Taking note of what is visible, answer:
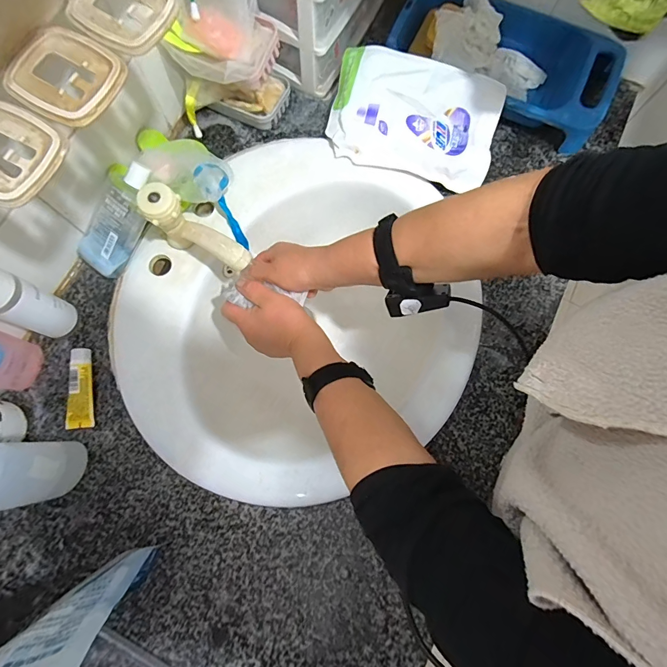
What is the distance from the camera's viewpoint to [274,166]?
0.549 metres

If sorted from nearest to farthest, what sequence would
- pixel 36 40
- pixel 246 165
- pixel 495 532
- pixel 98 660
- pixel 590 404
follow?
pixel 590 404, pixel 495 532, pixel 36 40, pixel 98 660, pixel 246 165

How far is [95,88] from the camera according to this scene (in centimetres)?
29.5

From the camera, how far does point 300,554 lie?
433 millimetres

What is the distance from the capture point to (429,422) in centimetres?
46.0

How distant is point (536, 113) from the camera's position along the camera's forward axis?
0.535m

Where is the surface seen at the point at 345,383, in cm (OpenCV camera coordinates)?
(1.1, 4.8, 36.9)

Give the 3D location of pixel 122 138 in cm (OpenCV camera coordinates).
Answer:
(-27.0, -25.0, 49.3)

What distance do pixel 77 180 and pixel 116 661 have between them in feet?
1.757

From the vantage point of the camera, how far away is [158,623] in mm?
413

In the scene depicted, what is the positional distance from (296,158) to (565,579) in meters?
0.548

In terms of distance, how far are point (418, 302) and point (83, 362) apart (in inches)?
15.91

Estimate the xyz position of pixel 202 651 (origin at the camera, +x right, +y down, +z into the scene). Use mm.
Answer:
(-138, 336, 408)

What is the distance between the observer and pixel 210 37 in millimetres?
465

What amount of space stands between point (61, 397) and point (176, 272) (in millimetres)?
206

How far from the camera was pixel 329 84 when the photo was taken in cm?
58.9

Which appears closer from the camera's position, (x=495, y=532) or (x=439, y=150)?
(x=495, y=532)

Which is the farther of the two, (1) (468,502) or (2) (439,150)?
(2) (439,150)

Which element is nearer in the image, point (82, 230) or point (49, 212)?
point (49, 212)

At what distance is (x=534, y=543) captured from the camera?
21.1 centimetres

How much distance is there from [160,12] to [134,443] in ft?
1.397

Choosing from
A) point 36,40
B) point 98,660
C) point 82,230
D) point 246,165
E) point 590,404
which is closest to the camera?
point 590,404

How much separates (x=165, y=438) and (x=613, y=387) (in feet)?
1.427
